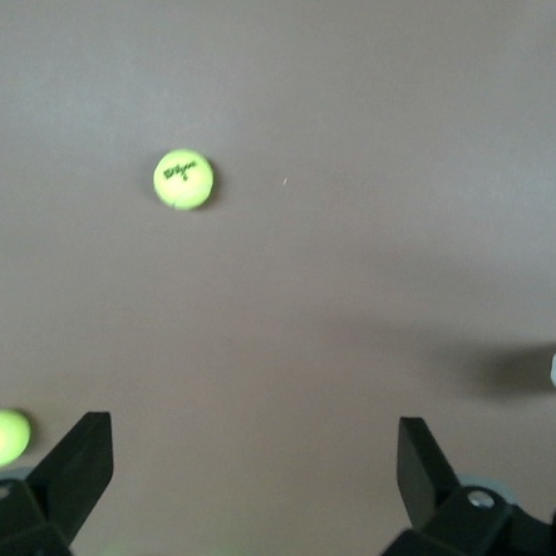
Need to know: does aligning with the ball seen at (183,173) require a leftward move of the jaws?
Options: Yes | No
Yes
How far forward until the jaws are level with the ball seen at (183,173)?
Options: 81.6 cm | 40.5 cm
40.5 cm
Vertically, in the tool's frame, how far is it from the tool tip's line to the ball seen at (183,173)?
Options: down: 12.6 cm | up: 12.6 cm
up: 12.6 cm
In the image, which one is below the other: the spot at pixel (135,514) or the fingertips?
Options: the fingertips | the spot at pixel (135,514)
the spot at pixel (135,514)
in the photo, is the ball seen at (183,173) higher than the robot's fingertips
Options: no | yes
yes
